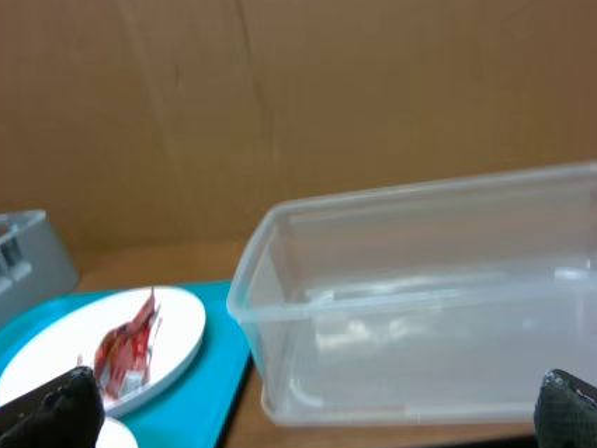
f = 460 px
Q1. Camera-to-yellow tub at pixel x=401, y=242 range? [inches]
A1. I don't see any yellow tub in this image.

